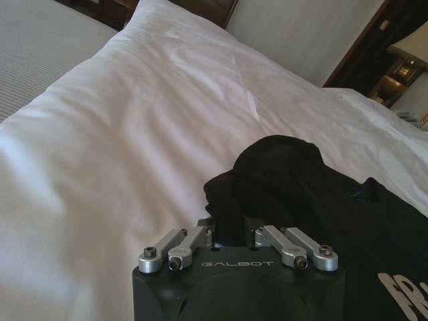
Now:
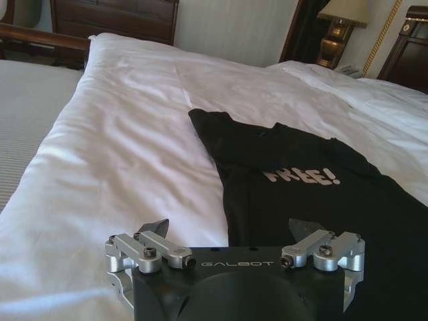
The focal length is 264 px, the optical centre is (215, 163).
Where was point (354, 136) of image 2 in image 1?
out of view
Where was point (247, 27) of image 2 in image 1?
[302, 39]
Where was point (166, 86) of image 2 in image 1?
[223, 79]
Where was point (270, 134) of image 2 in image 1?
[366, 196]
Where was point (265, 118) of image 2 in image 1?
[347, 162]
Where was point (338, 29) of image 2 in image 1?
[406, 69]
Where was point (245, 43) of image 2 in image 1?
[295, 55]
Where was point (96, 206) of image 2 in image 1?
out of view
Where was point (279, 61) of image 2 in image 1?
[325, 84]
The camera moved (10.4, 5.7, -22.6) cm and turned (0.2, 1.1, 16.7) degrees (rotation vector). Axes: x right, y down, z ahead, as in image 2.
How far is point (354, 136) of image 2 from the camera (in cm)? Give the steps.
In image 1: out of view, so can't triangulate
Estimated depth ≈ 82.3 cm
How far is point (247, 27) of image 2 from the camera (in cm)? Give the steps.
In image 1: (302, 39)
Lens distortion: small
Without the rotation = (302, 39) rotated by (-0.2, -1.1, -16.7) degrees = (258, 22)
Shift in x = 258 − 247 = 11 px
Pixels from centre = 258 − 215 = 43 px
Depth = (focal length × move right − pixels from centre × move ahead) ÷ shift = (264 × 10.4 − 43 × (-22.6)) ÷ 11 = (2745.6 − (-971.8)) ÷ 11 = 3717.4 ÷ 11 = 337.9 cm
